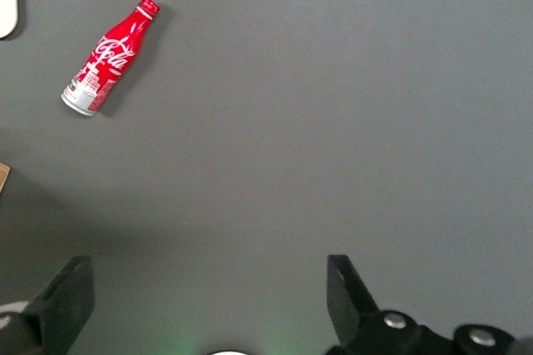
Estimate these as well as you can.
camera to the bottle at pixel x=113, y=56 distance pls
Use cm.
approximately 54.3 centimeters

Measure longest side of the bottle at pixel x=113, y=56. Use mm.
approximately 187 millimeters

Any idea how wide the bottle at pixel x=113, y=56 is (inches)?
approximately 2.0 inches

